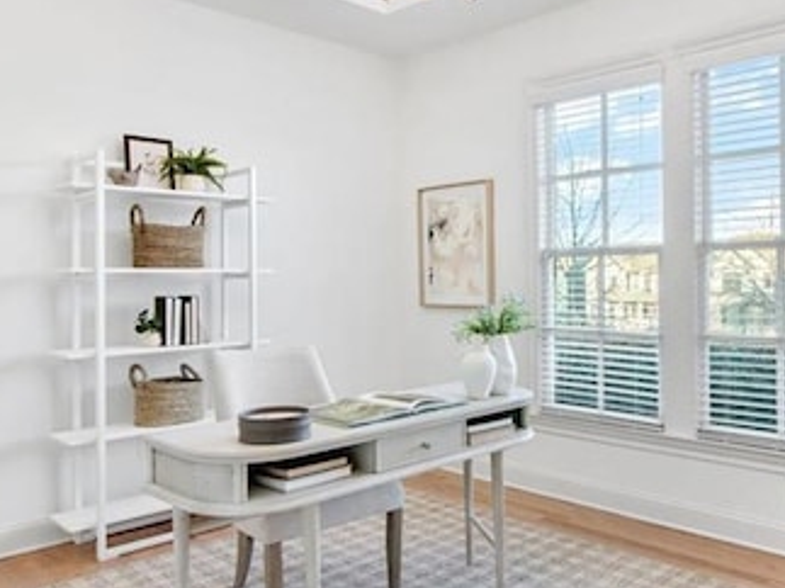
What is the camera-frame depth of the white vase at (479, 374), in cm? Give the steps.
Opposite edges: (479, 346), (479, 398)
Actual size across the view ≈ 19.6 cm
Size in the image = 398 − 346 = 52 px
Focal length ≈ 750 px
Depth = focal length × actual size / size in the image = 750 × 19.6 / 52 = 282.7 cm
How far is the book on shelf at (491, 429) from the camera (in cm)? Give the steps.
Opposite edges: (467, 435), (514, 422)
Actual size across the view ≈ 18.0 cm
Size in the image = √((514 − 467)² + (435 − 422)²) = 49 px
Depth = focal length × actual size / size in the image = 750 × 18.0 / 49 = 275.5 cm
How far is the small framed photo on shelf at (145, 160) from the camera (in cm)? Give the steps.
Opposite edges: (147, 135), (147, 184)
Actual size across the view ≈ 25.0 cm
Size in the image = 184 − 135 = 49 px
Depth = focal length × actual size / size in the image = 750 × 25.0 / 49 = 382.7 cm
